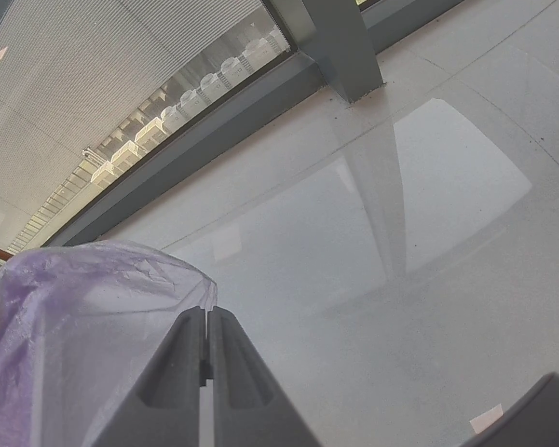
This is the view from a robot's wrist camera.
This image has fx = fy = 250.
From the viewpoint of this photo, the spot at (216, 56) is 15.3 in away.
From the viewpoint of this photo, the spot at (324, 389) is 9.2 in away.
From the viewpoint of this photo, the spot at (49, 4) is 7.8 in away.
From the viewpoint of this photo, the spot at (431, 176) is 10.7 in away.
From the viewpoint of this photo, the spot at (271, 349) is 10.7 in away.
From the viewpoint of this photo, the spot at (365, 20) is 14.1 in away.
